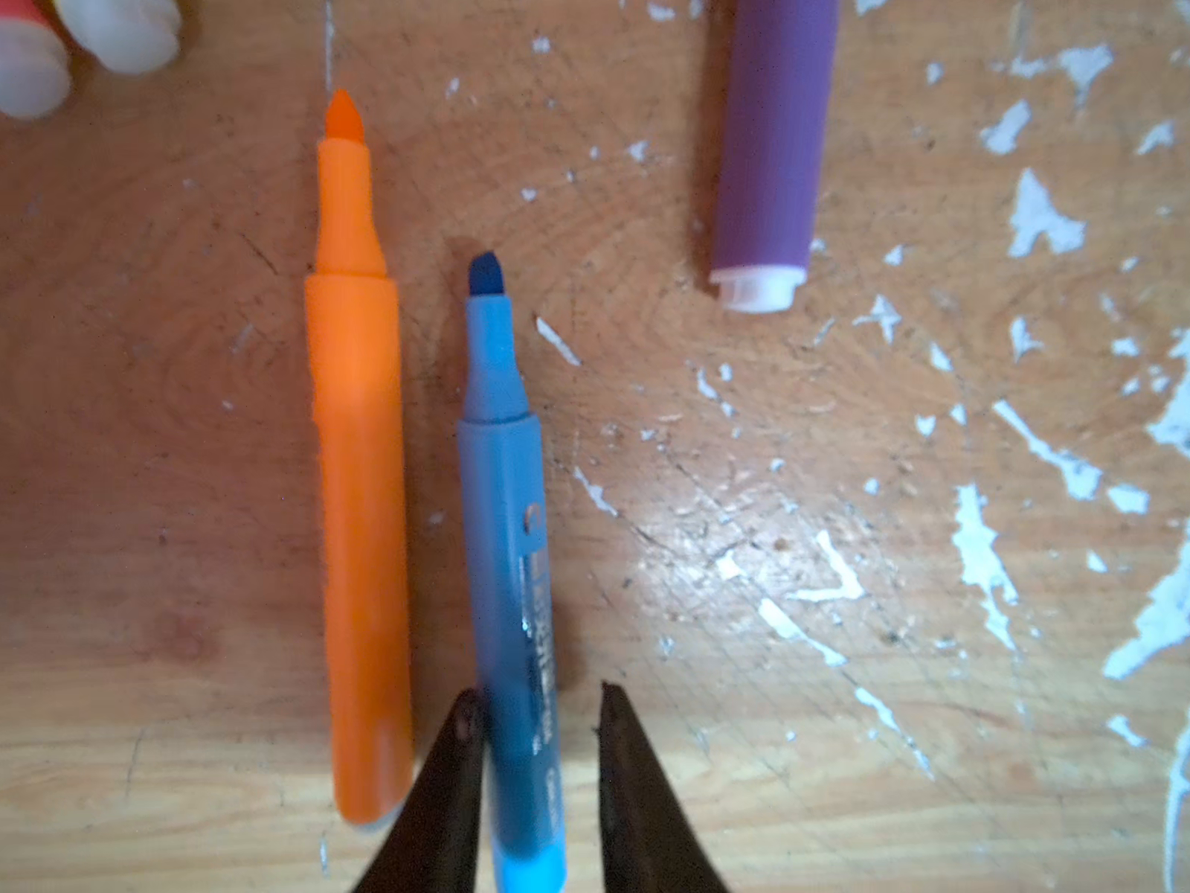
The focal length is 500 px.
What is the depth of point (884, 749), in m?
0.11
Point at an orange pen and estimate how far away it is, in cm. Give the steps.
Position in the image: (352, 299)
Opposite edges: (344, 90), (373, 822)
Size in pixels = √((373 - 344)² + (822 - 90)²) = 733 px
Physical size ≈ 12.1 cm
Distance from the camera = focal length × physical size / size in pixels = 500 × 12.1 / 733 = 8.3 cm
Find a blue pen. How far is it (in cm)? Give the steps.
Position in the image: (501, 448)
Opposite edges: (469, 576), (549, 571)
Size in pixels = √((549 - 469)² + (576 - 571)²) = 80 px
Physical size ≈ 1.4 cm
Distance from the camera = focal length × physical size / size in pixels = 500 × 1.4 / 80 = 8.8 cm
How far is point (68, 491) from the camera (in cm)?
9.7
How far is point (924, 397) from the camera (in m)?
0.10
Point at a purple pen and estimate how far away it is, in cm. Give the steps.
Position in the image: (784, 39)
Opposite edges: (723, 148), (821, 159)
Size in pixels = √((821 - 723)² + (159 - 148)²) = 99 px
Physical size ≈ 1.5 cm
Distance from the camera = focal length × physical size / size in pixels = 500 × 1.5 / 99 = 7.6 cm
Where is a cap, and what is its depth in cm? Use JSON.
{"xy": [754, 289], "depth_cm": 8.4}
